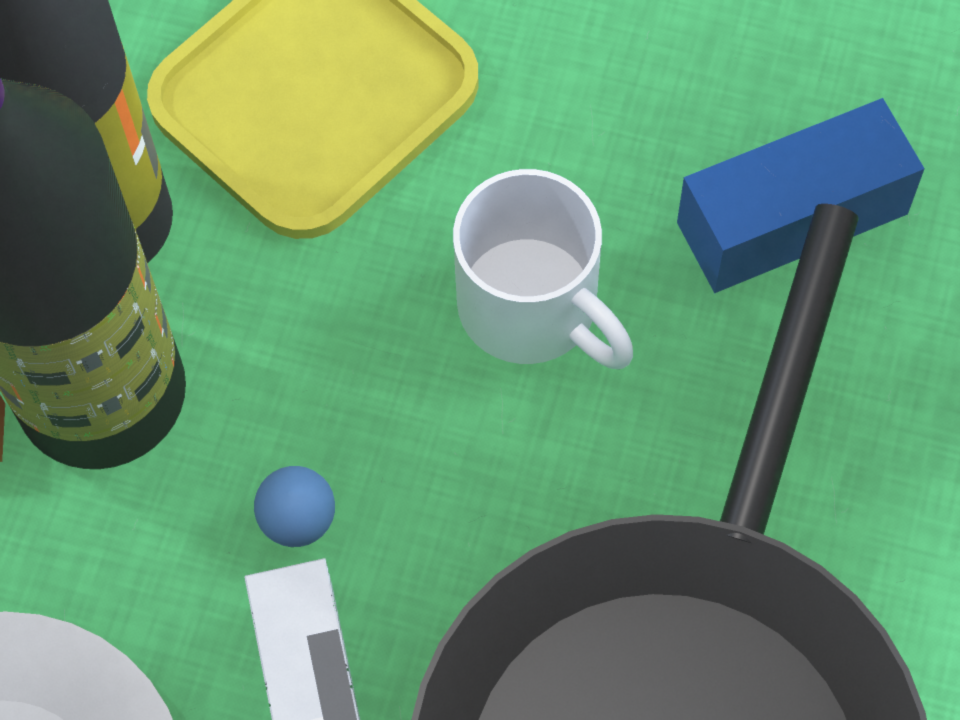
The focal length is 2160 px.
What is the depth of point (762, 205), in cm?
108.4
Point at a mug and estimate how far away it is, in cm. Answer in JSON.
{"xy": [533, 257], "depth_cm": 112.6}
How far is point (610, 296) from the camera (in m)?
1.121
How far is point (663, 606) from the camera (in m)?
1.051
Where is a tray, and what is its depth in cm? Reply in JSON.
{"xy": [312, 102], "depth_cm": 116.6}
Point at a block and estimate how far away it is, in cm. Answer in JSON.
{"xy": [785, 188], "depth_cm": 108.8}
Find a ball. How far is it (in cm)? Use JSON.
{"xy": [294, 506], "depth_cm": 103.7}
